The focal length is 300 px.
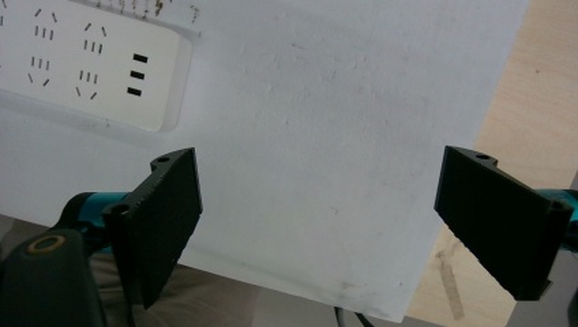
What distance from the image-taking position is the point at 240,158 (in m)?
0.283

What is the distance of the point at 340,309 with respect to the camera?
315 mm

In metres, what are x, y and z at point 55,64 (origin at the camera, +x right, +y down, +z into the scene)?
(-0.196, -0.084, 0.247)

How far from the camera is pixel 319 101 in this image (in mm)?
272

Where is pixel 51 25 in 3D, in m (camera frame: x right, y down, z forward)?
(-0.195, -0.115, 0.242)

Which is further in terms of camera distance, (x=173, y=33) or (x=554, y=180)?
(x=554, y=180)

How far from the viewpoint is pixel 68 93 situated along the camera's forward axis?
251 millimetres

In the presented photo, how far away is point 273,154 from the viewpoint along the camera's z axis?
28.1 centimetres

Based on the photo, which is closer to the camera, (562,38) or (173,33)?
(173,33)

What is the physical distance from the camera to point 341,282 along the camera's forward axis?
0.300 meters

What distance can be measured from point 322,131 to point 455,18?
0.496ft

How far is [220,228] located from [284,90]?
0.148m

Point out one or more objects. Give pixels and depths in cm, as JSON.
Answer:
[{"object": "strip", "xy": [87, 61], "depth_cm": 24.5}]

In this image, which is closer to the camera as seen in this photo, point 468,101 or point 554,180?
point 468,101

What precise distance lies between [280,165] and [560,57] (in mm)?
277

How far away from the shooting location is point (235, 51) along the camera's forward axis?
26.8 centimetres

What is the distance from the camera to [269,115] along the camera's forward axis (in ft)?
0.905

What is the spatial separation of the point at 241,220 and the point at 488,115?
259 mm
